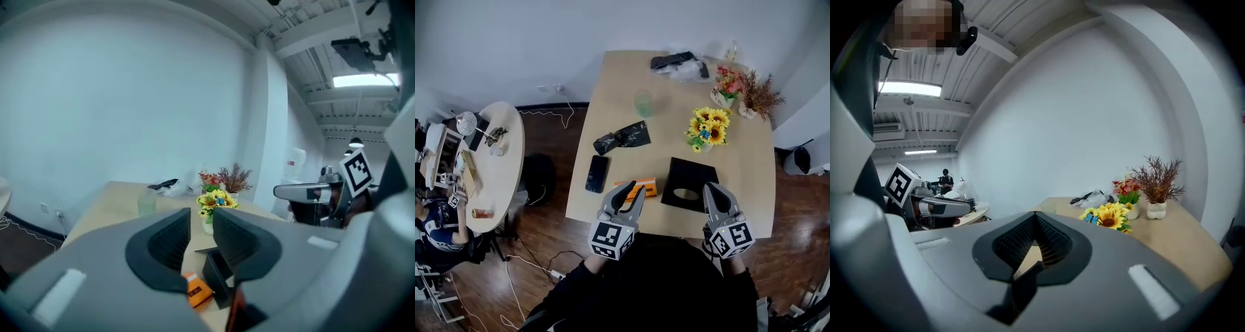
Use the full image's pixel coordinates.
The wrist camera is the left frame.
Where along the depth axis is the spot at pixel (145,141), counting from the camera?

0.704 m.

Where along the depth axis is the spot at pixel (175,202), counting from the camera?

0.616 m.

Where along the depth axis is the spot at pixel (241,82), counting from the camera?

1.038 m.

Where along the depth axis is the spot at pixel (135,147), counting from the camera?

0.675 m.

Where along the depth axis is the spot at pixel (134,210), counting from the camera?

0.444 m.

